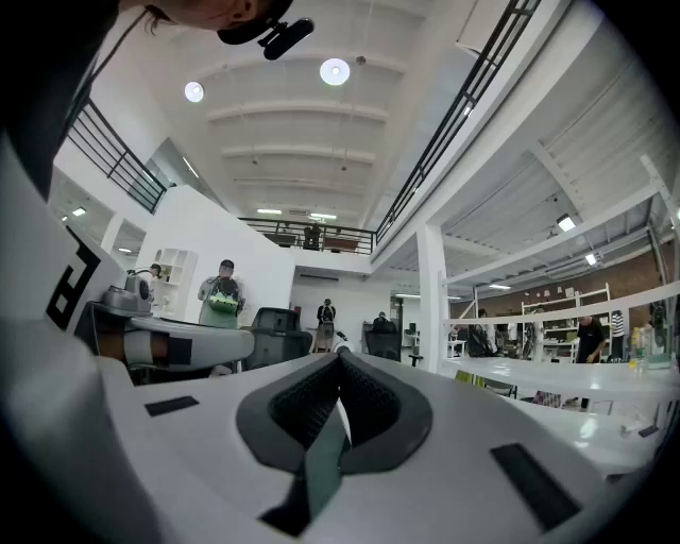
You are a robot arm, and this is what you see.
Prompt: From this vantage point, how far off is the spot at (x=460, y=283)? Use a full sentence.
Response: The range from the camera to the spot at (x=460, y=283) is 152.5 cm.

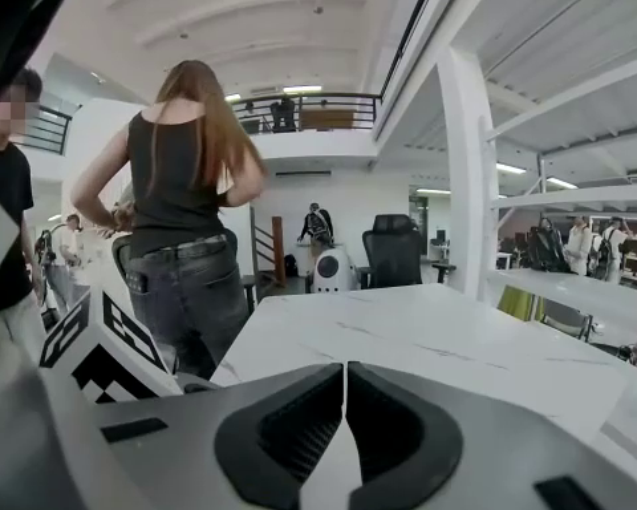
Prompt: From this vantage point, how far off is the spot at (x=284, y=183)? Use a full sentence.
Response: The range from the camera to the spot at (x=284, y=183) is 435.6 cm.

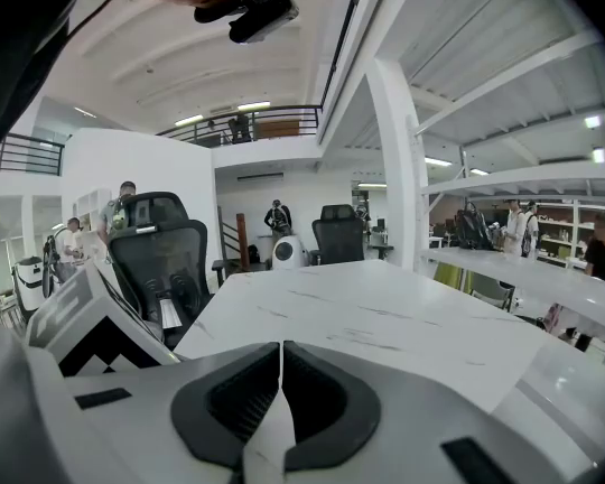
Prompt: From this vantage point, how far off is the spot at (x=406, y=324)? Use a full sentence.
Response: The range from the camera to the spot at (x=406, y=324) is 28.3 cm.

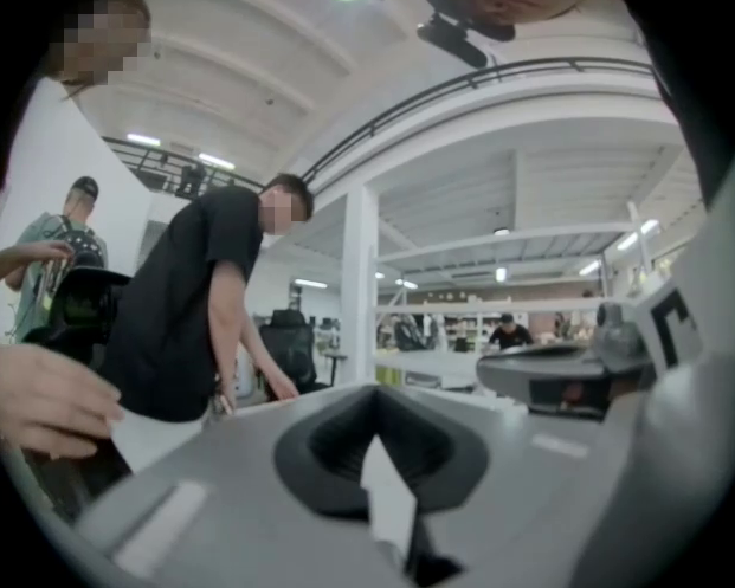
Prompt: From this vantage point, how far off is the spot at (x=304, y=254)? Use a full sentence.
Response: The range from the camera to the spot at (x=304, y=254) is 392.4 cm.

